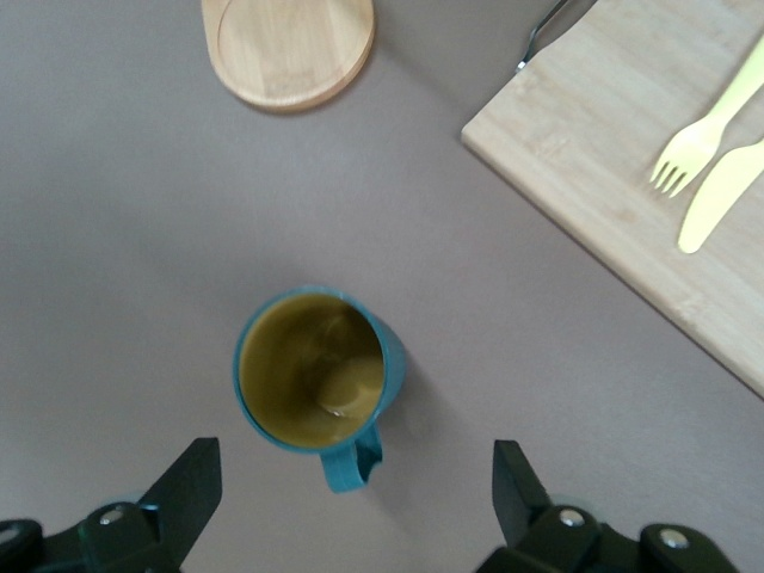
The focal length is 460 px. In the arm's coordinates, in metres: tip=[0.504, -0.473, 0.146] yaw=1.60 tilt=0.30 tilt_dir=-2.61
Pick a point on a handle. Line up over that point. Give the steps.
Handle: at (349, 466)
Spot straight below the gripper: (406, 420)
Error right in the picture: about -0.020 m
Error up in the picture: about -0.013 m
Picture right, in the arm's axes = (cos(yaw), sin(yaw)) = (cos(1.60), sin(1.60)) = (-0.029, 1.000)
Picture up, in the arm's axes = (-sin(yaw), cos(yaw)) = (-1.000, -0.029)
Move = error right * picture right + error up * picture up = -0.020 * (-0.029, 1.000) + (-0.013) * (-1.000, -0.029) = (0.014, -0.020) m
Target = tip + move = (0.504, -0.473) + (0.014, -0.020) = (0.518, -0.493) m
Distance to move = sqrt(0.014^2 + (-0.020)^2) = 0.024 m
Lined up before the move (within 0.02 m)? 0.024 >= 0.02, so no
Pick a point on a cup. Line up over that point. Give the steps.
Cup: at (319, 367)
Spot straight below the gripper: (406, 420)
Error right in the picture: about -0.061 m
Error up in the picture: about 0.038 m
Picture right, in the arm's axes = (cos(yaw), sin(yaw)) = (cos(1.60), sin(1.60)) = (-0.029, 1.000)
Picture up, in the arm's axes = (-sin(yaw), cos(yaw)) = (-1.000, -0.029)
Move = error right * picture right + error up * picture up = -0.061 * (-0.029, 1.000) + 0.038 * (-1.000, -0.029) = (-0.036, -0.062) m
Target = tip + move = (0.504, -0.473) + (-0.036, -0.062) = (0.468, -0.535) m
Distance to move = sqrt((-0.036)^2 + (-0.062)^2) = 0.072 m
Lined up before the move (within 0.02 m)? 0.072 >= 0.02, so no
